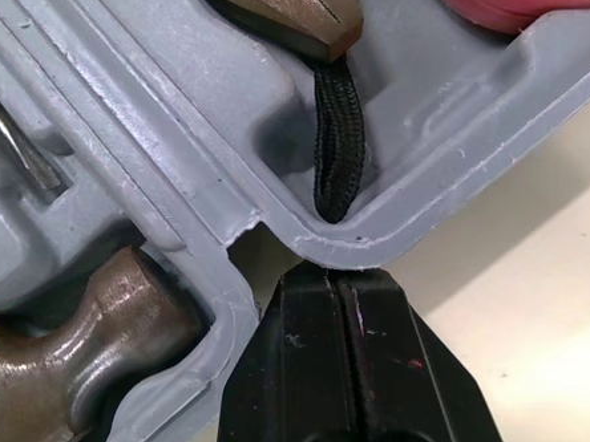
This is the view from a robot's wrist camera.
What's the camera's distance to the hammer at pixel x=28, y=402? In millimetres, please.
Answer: around 87 millimeters
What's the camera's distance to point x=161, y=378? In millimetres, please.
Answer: around 87 millimeters
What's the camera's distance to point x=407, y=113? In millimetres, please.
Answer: around 99 millimeters
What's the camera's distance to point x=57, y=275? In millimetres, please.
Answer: around 92 millimeters
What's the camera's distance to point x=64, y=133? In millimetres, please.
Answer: around 92 millimeters
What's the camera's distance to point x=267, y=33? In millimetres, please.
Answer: around 96 millimeters
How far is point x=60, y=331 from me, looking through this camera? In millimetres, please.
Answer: around 91 millimeters
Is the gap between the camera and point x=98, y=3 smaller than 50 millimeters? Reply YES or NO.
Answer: NO
